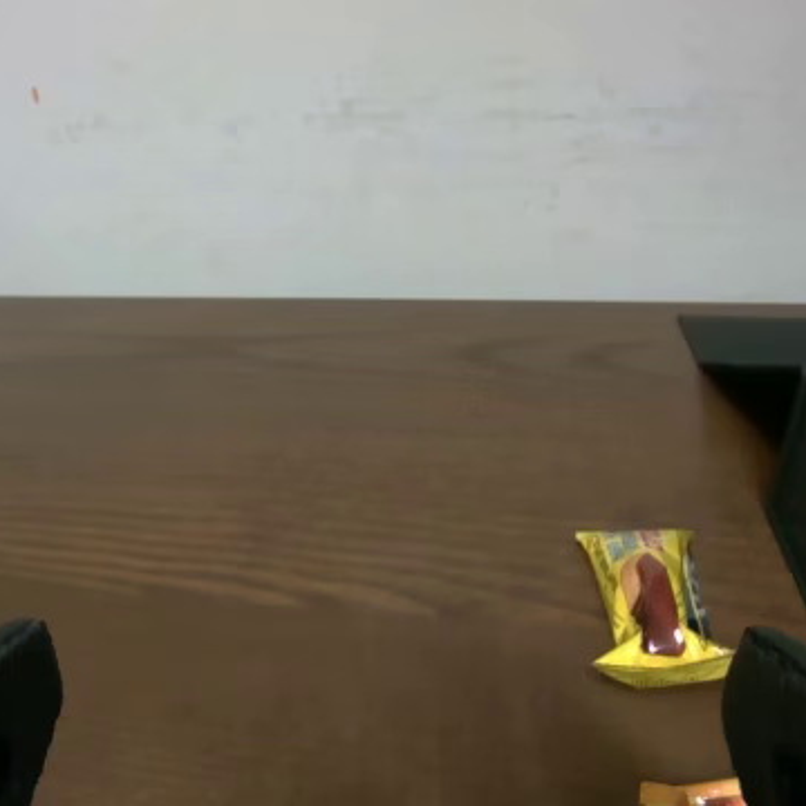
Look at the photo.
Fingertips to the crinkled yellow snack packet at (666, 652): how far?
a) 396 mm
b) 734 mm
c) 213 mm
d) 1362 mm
c
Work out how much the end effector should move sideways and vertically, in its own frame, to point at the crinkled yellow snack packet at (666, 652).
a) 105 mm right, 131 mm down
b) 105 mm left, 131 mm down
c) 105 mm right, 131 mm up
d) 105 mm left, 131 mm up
a
